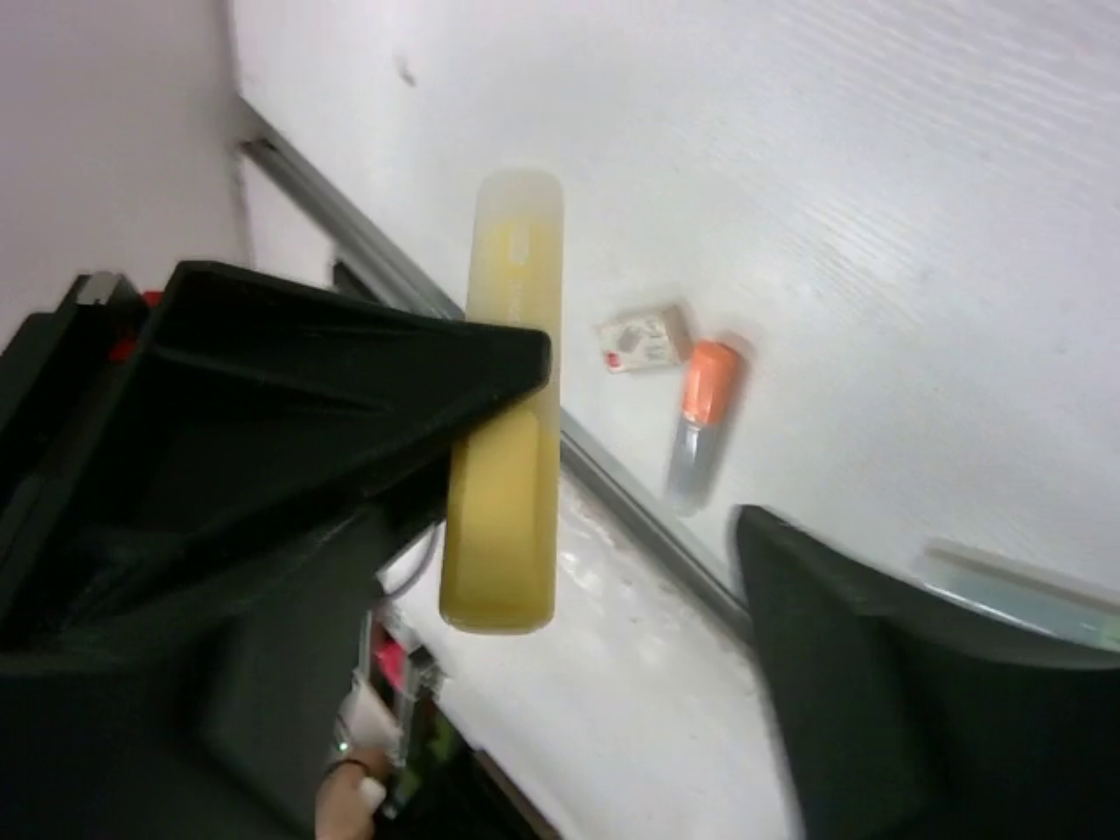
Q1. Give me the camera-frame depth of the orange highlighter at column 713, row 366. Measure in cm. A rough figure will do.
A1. Roughly 35 centimeters from the viewpoint.

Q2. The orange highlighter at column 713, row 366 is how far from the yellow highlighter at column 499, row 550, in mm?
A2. Estimated: 238 millimeters.

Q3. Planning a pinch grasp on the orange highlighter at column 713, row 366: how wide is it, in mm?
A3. My estimate is 23 millimeters.

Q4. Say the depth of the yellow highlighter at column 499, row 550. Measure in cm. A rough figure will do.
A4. Approximately 14 centimeters.

